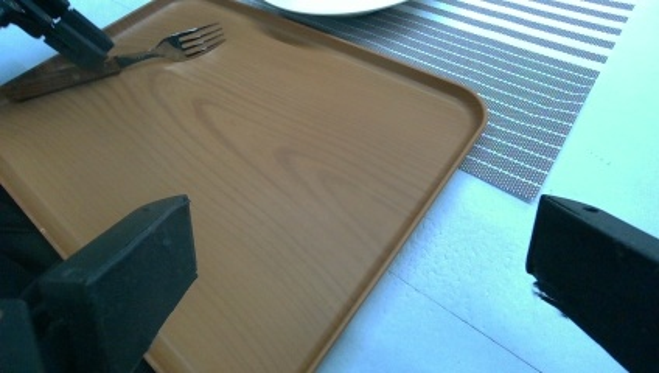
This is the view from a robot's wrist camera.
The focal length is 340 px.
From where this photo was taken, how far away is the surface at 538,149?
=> 23.3 centimeters.
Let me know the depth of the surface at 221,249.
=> 20.8 centimeters.
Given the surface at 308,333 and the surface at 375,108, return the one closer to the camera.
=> The surface at 308,333.
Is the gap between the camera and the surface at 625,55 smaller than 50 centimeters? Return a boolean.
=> True
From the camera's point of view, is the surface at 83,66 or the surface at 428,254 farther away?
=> The surface at 83,66.
